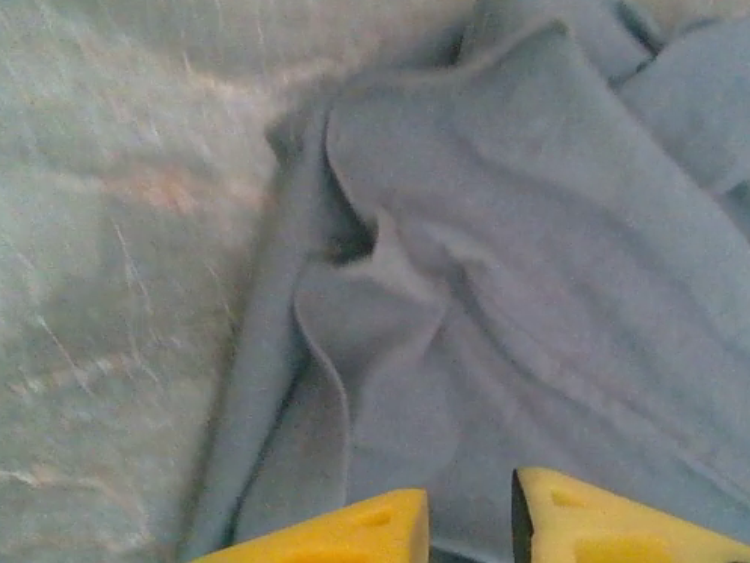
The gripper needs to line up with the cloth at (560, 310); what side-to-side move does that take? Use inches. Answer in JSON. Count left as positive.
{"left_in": -1.3}

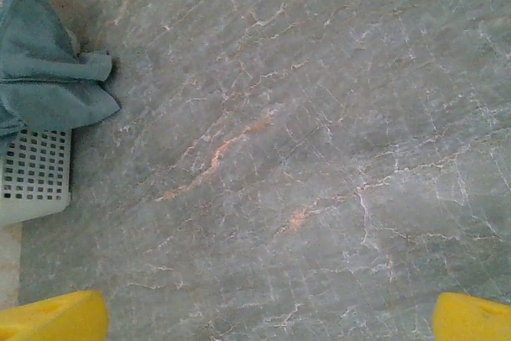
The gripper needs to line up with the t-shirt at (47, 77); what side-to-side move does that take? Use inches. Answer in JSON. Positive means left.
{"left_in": 10.8}

